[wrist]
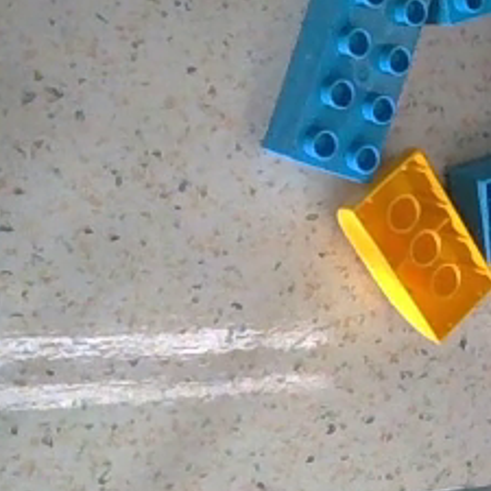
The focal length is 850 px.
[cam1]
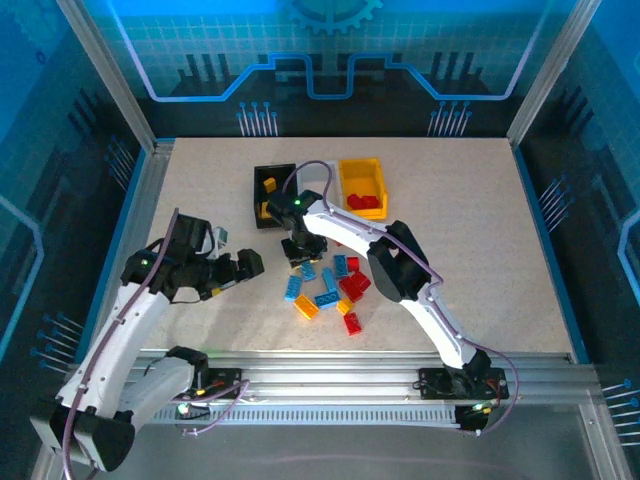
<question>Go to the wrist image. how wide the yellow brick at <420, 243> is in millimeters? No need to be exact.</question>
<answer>Around 36 millimetres.</answer>
